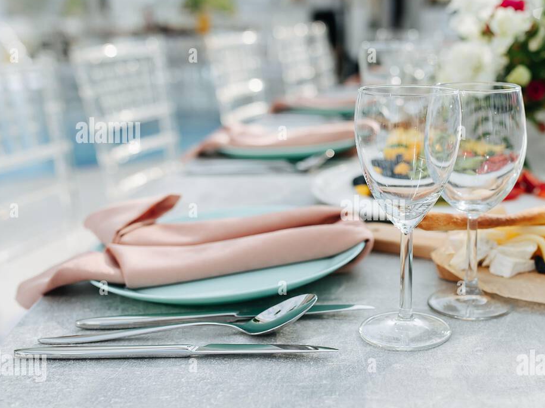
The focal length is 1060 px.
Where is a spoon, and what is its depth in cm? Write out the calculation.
Position in the image: (250, 327)
Opposite edges: (41, 343), (315, 301)
Size in the image = √((315 − 41)² + (343 − 301)²) = 277 px
Real size ≈ 19.4 cm
Depth = focal length × real size ÷ size in the image = 1060 × 19.4 ÷ 277 = 74.2 cm
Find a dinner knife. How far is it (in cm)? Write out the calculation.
Position in the image: (166, 351)
Opposite edges: (15, 353), (336, 348)
Size in the image = √((336 − 15)² + (353 − 348)²) = 321 px
Real size ≈ 21.5 cm
Depth = focal length × real size ÷ size in the image = 1060 × 21.5 ÷ 321 = 71.0 cm
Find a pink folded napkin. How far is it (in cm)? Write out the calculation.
Position in the image: (196, 245)
Opposite edges: (19, 288), (367, 229)
Size in the image = √((367 − 19)² + (288 − 229)²) = 353 px
Real size ≈ 27.9 cm
Depth = focal length × real size ÷ size in the image = 1060 × 27.9 ÷ 353 = 83.8 cm
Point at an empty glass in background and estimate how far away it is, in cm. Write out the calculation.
Position in the image: (405, 187)
Opposite edges: (405, 348), (408, 85)
Size in the image = √((408 − 405)² + (348 − 85)²) = 263 px
Real size ≈ 17.3 cm
Depth = focal length × real size ÷ size in the image = 1060 × 17.3 ÷ 263 = 69.7 cm
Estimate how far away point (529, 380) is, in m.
0.68
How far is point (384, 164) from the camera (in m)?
0.69
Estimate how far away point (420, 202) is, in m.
0.70
